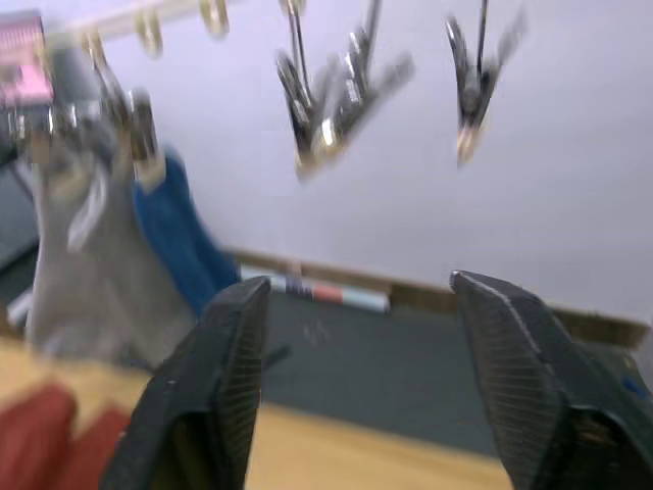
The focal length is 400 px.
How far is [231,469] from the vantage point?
0.211 ft

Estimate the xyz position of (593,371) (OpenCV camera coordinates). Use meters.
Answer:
(0.041, 0.020, 0.062)

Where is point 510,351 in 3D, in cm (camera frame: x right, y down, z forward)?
(3.3, 1.9, 7.2)

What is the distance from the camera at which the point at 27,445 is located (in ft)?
1.015

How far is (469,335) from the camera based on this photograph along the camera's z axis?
0.309 feet

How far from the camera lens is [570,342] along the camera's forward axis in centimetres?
6.7

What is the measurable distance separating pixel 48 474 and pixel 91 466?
0.033m

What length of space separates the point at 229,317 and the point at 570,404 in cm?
5.7

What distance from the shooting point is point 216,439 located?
2.37 inches

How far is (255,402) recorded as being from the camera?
0.077 meters

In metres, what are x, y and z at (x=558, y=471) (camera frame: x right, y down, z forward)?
(0.036, 0.035, 0.061)

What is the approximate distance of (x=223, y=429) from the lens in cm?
6.1

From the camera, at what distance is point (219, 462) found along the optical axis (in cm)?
6.2

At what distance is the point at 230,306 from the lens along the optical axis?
78 millimetres

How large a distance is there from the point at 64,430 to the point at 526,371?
1.232 feet
